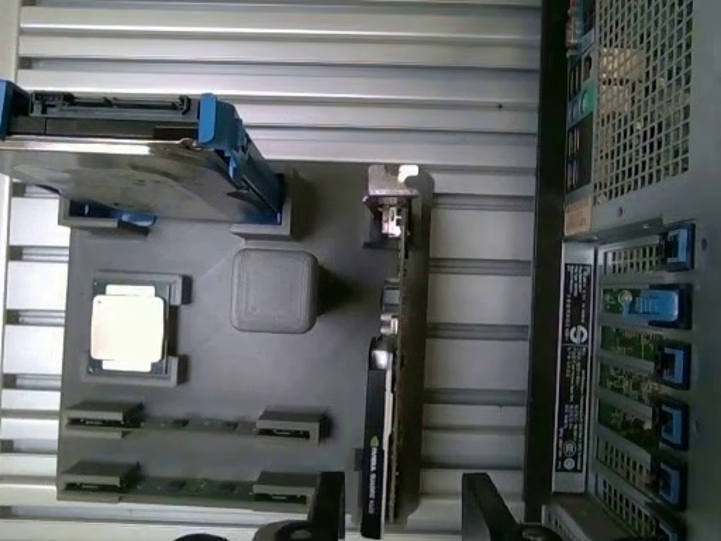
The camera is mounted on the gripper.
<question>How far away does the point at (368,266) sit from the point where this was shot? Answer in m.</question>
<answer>The camera is 0.335 meters from the point at (368,266).</answer>
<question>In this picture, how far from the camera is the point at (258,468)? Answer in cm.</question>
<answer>It's about 32.6 centimeters away.</answer>
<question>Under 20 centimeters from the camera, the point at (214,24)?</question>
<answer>No</answer>
